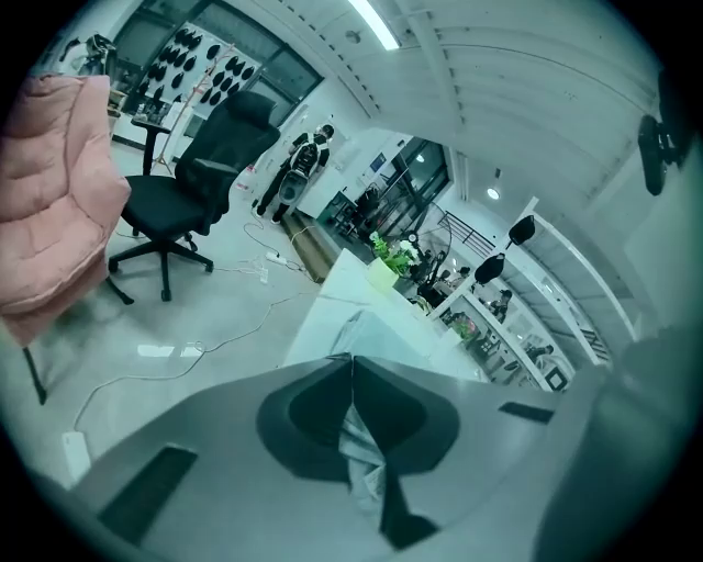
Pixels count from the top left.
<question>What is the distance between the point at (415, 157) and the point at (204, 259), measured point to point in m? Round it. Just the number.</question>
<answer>5.7</answer>
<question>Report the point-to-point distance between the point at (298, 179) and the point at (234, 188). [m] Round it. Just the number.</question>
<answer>1.0</answer>
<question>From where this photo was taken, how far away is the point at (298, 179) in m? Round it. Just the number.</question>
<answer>2.0</answer>
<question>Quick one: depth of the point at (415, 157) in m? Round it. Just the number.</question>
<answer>4.2</answer>
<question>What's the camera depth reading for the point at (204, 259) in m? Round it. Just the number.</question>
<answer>0.9</answer>
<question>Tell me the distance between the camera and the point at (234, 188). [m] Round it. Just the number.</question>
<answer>2.0</answer>
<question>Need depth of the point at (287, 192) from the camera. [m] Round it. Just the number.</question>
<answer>2.0</answer>
